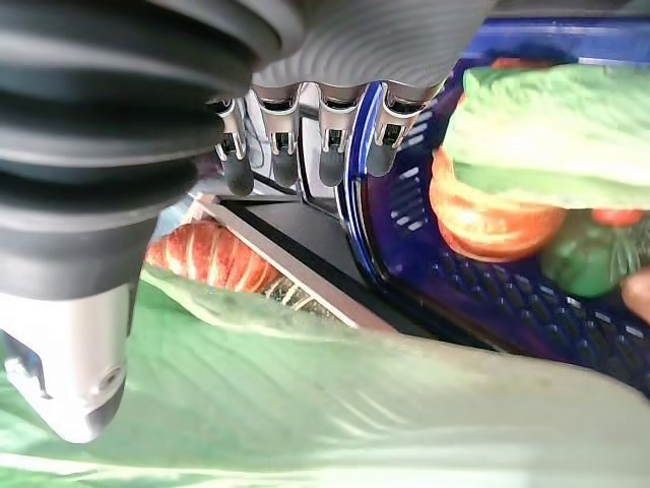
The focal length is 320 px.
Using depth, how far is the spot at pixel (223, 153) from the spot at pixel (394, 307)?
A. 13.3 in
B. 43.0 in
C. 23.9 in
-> A.
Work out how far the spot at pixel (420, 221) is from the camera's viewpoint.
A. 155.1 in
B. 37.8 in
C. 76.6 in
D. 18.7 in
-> D.
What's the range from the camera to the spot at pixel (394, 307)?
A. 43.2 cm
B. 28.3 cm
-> A.
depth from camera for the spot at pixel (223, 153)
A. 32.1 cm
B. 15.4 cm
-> B.
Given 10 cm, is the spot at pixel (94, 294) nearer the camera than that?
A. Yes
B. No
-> A.
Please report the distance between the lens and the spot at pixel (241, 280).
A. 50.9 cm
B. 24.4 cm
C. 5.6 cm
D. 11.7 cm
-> A.
